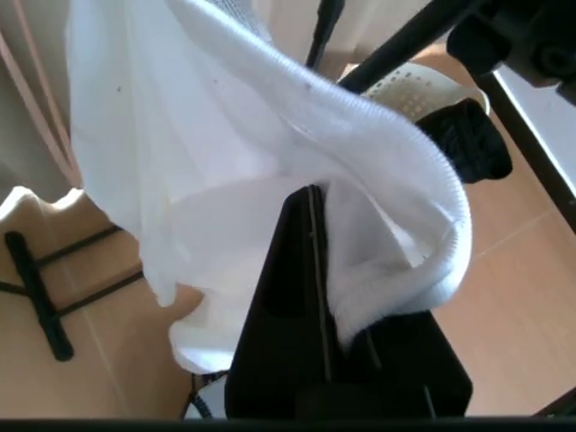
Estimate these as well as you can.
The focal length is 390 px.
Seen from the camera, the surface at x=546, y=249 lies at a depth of 1447 millimeters.
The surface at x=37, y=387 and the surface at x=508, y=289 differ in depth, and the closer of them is the surface at x=37, y=387.
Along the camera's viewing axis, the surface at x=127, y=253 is 1206 millimeters out.
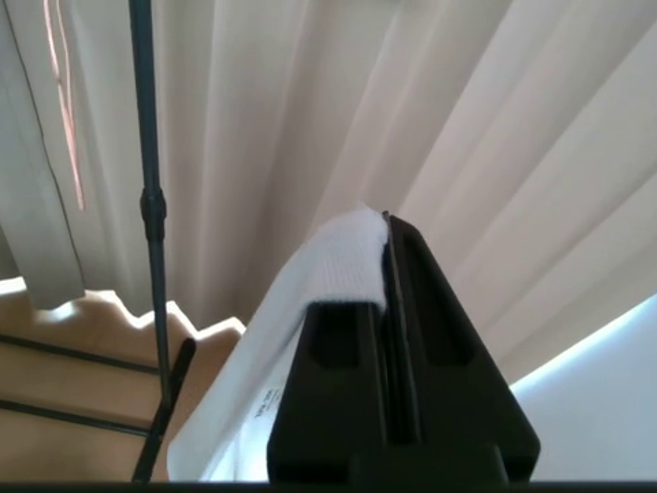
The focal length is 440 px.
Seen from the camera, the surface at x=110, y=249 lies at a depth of 1153 millimeters.
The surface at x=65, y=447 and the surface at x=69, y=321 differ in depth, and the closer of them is the surface at x=65, y=447.
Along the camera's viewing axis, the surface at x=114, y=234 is 1045 millimeters out.
